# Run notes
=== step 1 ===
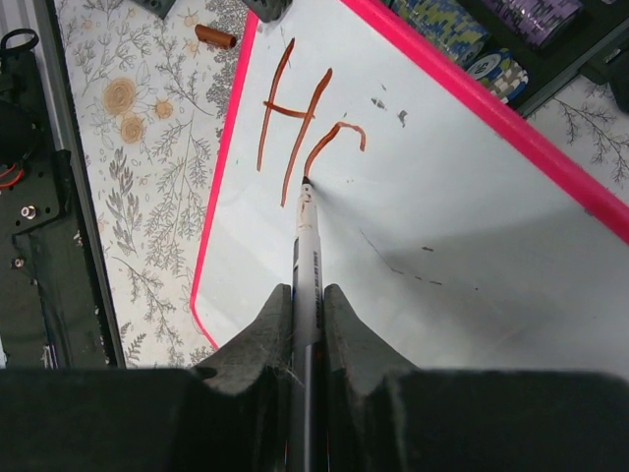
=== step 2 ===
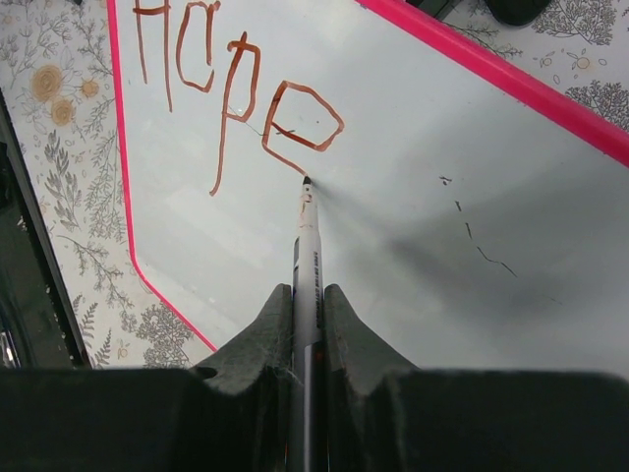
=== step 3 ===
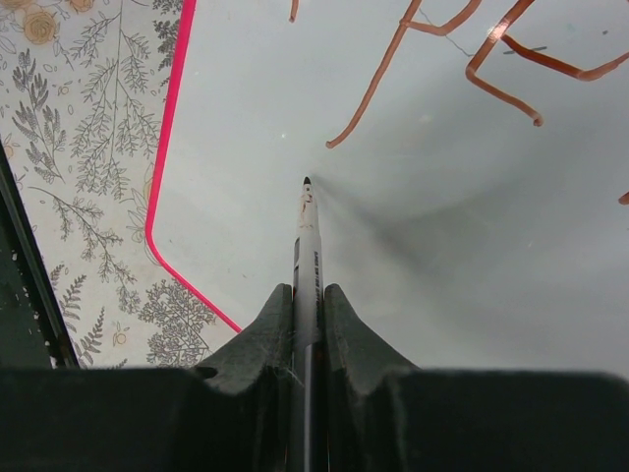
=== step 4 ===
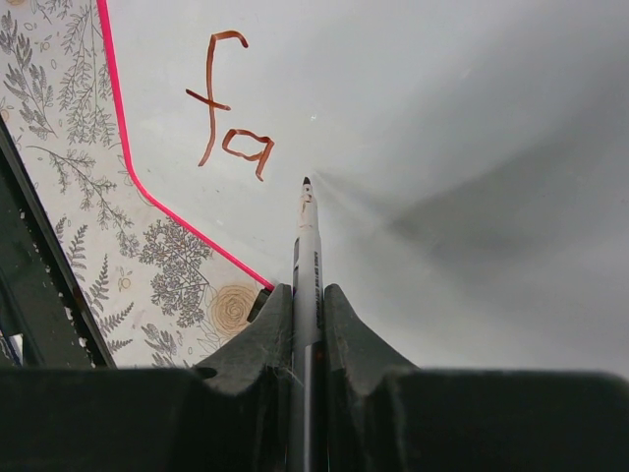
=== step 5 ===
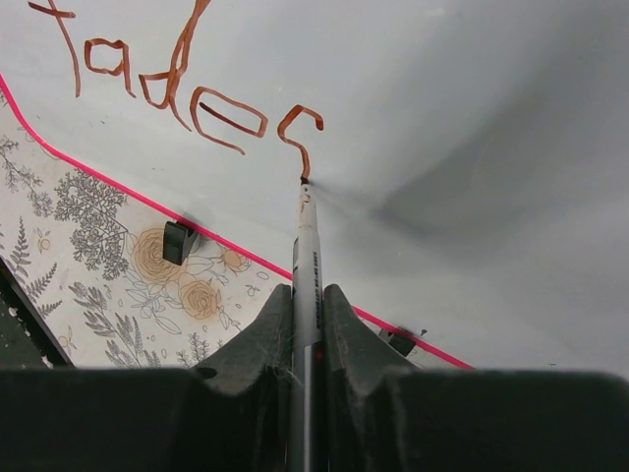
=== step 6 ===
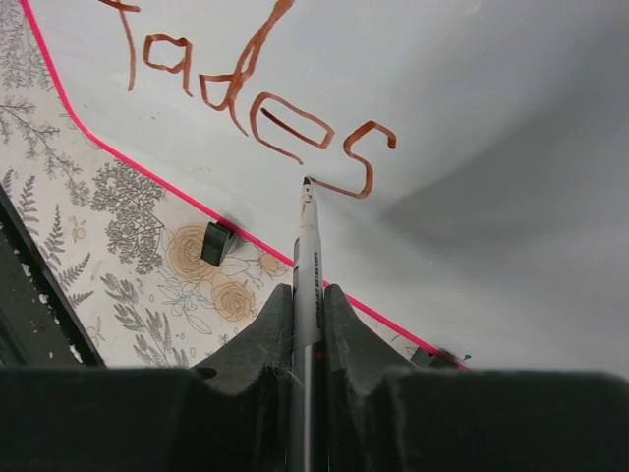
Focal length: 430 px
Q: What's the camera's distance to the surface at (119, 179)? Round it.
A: 30 cm
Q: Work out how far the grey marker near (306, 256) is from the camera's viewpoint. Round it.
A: 15 cm
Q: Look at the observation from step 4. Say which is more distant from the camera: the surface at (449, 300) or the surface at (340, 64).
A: the surface at (449, 300)
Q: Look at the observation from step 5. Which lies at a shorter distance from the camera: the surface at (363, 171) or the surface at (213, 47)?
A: the surface at (213, 47)
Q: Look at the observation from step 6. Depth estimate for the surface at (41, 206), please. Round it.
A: 31 cm
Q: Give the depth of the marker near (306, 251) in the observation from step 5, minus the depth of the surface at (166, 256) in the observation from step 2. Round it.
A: -17 cm
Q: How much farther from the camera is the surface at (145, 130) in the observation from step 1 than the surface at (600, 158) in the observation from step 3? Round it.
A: 29 cm
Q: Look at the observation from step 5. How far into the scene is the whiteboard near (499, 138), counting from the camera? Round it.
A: 15 cm
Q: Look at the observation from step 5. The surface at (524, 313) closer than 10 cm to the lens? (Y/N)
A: N
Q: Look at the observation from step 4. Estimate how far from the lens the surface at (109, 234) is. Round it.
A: 32 cm
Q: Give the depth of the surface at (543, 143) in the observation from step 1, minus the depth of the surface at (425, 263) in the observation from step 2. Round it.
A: -6 cm
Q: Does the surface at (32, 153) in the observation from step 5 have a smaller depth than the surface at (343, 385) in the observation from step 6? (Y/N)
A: N
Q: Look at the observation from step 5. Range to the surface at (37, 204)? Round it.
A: 31 cm
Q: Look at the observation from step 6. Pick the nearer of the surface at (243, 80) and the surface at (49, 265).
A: the surface at (243, 80)
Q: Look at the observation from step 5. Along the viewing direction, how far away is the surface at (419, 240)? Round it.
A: 20 cm
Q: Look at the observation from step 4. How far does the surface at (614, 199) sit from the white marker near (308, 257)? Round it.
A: 10 cm
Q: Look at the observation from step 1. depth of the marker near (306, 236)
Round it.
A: 15 cm
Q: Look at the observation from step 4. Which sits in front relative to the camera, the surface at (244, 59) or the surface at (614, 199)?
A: the surface at (614, 199)
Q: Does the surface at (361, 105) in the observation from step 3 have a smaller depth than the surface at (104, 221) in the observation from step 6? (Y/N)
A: Y
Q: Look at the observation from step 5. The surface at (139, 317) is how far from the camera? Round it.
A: 30 cm
